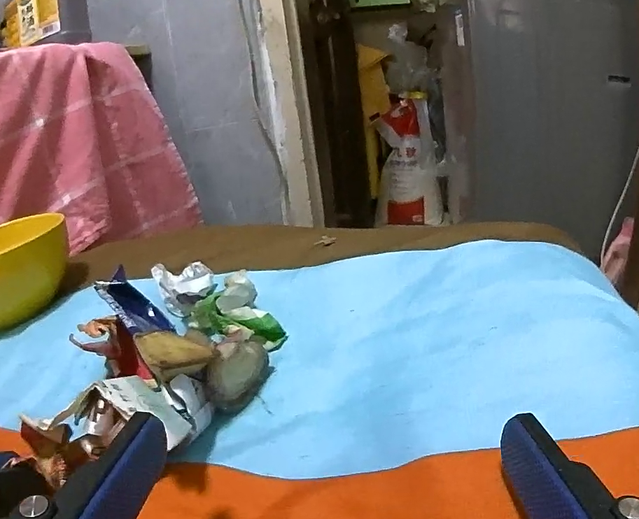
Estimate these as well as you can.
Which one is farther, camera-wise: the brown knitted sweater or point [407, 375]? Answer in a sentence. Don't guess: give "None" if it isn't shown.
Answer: None
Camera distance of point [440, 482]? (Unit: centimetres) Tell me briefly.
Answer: 11.5 centimeters.
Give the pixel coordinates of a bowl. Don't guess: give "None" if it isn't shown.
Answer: [1, 270]
